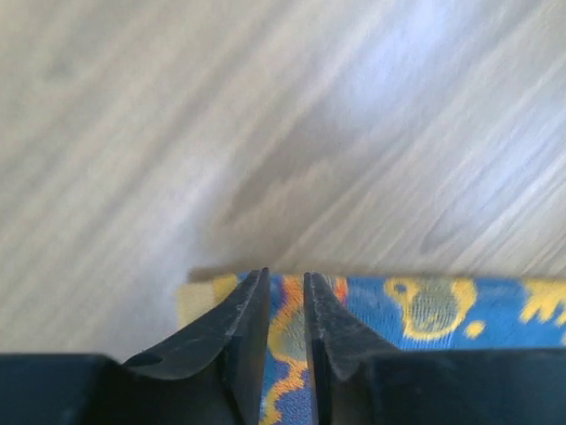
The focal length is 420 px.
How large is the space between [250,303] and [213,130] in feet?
0.315

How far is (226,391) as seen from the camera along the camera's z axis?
2.71 inches

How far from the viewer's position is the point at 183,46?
0.592 feet

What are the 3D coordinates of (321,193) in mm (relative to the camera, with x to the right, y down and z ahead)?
(17, -8, 185)

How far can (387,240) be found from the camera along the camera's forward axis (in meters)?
0.187

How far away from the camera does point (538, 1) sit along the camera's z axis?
18.0 centimetres

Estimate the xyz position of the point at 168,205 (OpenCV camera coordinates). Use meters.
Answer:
(-0.049, -0.003, 0.185)

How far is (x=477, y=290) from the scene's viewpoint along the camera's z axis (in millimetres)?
186

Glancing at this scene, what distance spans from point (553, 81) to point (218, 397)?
0.196m

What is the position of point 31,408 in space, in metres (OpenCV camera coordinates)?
(-0.019, 0.015, 0.032)

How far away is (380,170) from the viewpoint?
18.5cm

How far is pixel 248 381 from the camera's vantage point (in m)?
0.092

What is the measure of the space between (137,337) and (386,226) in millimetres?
122

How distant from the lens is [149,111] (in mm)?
182

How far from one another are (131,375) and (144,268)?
0.507 feet

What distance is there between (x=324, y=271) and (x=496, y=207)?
0.272 ft

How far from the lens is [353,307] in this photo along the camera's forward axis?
6.99 inches

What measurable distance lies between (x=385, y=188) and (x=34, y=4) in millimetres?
164
